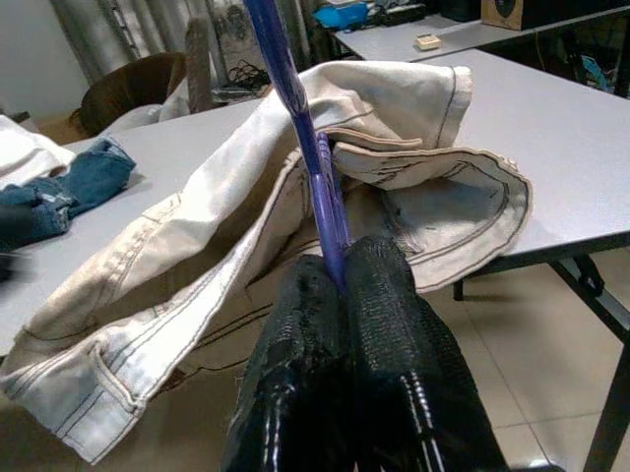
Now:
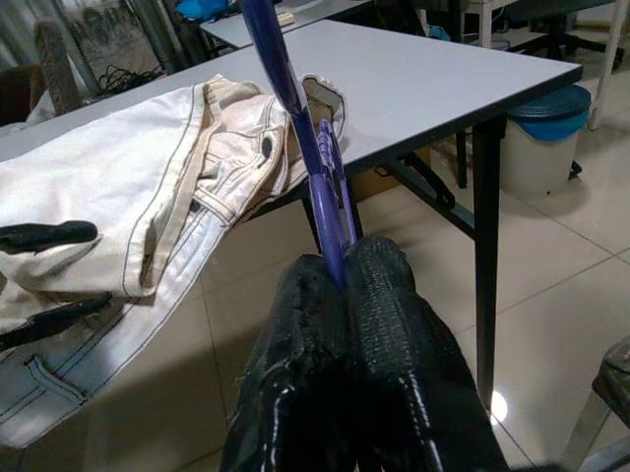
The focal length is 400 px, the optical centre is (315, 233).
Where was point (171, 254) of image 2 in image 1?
hidden
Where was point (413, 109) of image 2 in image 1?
[606, 202]
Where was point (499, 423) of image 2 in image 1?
out of view
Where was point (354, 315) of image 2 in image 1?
on the gripper
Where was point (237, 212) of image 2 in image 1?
hidden
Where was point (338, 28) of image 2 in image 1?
[492, 63]
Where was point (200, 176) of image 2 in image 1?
hidden
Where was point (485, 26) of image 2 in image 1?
out of view
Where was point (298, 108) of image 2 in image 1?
on the gripper
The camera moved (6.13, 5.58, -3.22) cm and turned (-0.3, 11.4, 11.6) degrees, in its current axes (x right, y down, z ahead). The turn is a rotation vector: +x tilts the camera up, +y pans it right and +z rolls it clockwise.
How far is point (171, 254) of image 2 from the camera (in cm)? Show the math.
Same point in image 1: hidden, so can't triangulate
Estimated depth ≈ 30.5 cm
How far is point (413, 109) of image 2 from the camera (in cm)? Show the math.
Same point in image 1: (606, 202)
Lens distortion: small
With the camera's turn undone = (606, 202) rotated by (0.3, -11.4, -11.6) degrees = (488, 159)
Parallax in x = 488 − 413 = 75 px
Pixels from centre = 488 − 315 = 173 px
Depth = (focal length × move right − pixels from centre × move ahead) / parallax = (400 × 6.13 − 173 × (-3.22)) / 75 = (2452 − (-557.06)) / 75 = 3009.06 / 75 = 40.1 cm
